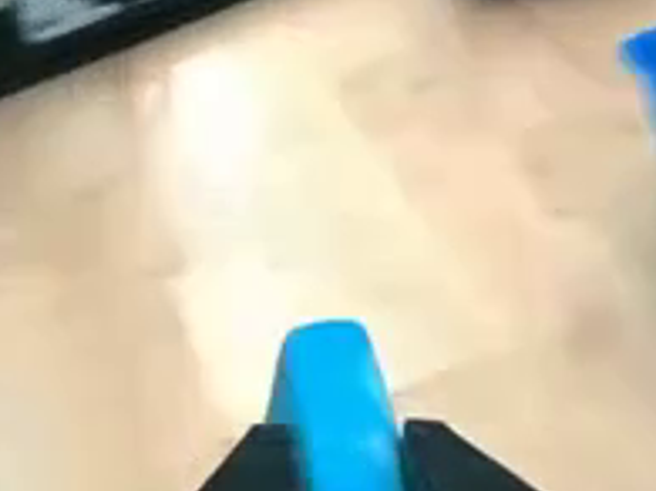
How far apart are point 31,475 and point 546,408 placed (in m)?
0.161

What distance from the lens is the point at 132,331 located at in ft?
1.264

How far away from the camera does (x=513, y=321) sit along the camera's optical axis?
34.2cm

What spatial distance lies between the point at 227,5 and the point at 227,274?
8.88 inches

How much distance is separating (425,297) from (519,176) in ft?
0.225

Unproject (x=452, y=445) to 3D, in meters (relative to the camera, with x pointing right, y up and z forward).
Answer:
(0.011, -0.018, 0.100)

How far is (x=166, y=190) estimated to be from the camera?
45.3cm

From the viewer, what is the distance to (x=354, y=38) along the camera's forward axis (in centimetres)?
51.2

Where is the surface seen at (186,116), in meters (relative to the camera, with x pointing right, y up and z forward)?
(-0.066, 0.059, 0.497)

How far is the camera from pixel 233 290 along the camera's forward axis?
0.388m

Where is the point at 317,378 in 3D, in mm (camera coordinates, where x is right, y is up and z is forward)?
(-1, -13, 104)

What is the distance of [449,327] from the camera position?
348mm

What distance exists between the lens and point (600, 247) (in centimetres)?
35.9

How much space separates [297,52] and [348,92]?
5.4 cm

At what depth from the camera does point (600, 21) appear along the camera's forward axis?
469 millimetres

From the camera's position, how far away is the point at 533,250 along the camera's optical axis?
1.199ft

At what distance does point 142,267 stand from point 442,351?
13.2 centimetres
